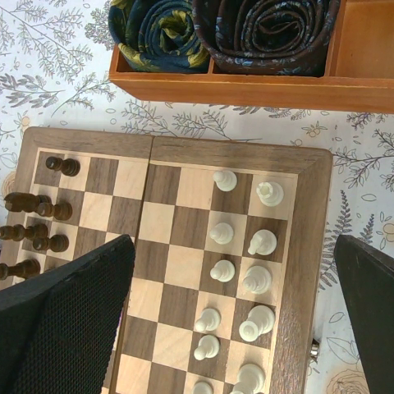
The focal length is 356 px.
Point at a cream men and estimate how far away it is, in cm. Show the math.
Pixel: (257, 279)
Opposite edges: (253, 293), (262, 267)
Size in the image = √((262 − 253)² + (293 − 267)²) = 28 px
True size ≈ 1.9 cm
Distance from the camera = focal length × true size / size in the image = 356 × 1.9 / 28 = 24.2 cm
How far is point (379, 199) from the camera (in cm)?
26.0
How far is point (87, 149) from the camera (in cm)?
31.0
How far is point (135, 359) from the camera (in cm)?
27.7
